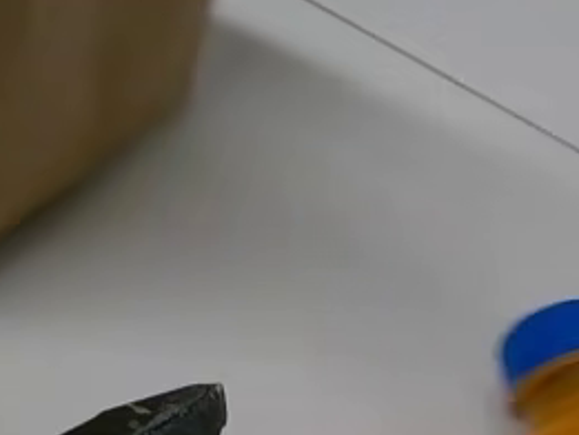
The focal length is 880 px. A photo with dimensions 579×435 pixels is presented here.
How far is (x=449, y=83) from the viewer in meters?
0.288

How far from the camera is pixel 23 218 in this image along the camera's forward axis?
214mm

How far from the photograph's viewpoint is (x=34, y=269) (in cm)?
20.7

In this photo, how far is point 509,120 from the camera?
0.280m

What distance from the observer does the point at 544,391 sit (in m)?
0.176

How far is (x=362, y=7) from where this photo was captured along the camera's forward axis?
0.310 meters

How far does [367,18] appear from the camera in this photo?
0.306 metres

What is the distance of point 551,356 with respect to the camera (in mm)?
173

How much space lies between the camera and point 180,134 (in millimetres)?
247
